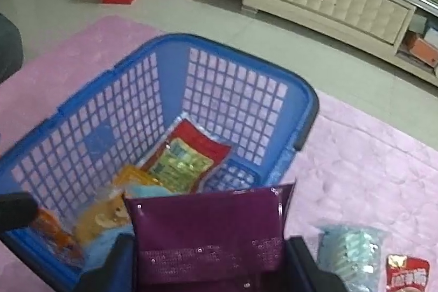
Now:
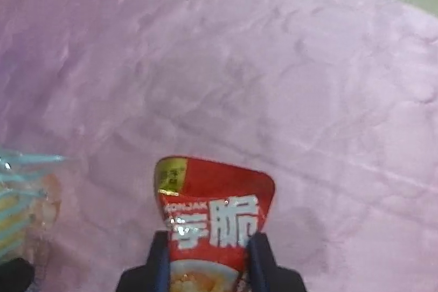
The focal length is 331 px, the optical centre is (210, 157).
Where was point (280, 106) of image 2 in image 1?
[419, 223]
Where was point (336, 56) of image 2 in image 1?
[435, 198]
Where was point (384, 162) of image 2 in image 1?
out of view
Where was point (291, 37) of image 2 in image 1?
[418, 186]
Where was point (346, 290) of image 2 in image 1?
out of view
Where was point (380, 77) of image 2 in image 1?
out of view
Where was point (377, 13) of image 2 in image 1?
out of view
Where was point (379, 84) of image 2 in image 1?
out of view
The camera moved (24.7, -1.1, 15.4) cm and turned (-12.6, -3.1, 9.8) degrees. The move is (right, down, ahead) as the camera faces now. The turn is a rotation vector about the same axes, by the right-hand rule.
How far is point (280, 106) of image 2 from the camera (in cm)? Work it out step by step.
Match in image 1: (419, 223)
Lens distortion: too large to triangulate
Estimated depth ≈ 18.9 cm
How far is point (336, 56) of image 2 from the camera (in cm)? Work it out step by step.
Match in image 1: (435, 198)
Lens distortion: too large to triangulate
Estimated depth ≈ 20.7 cm
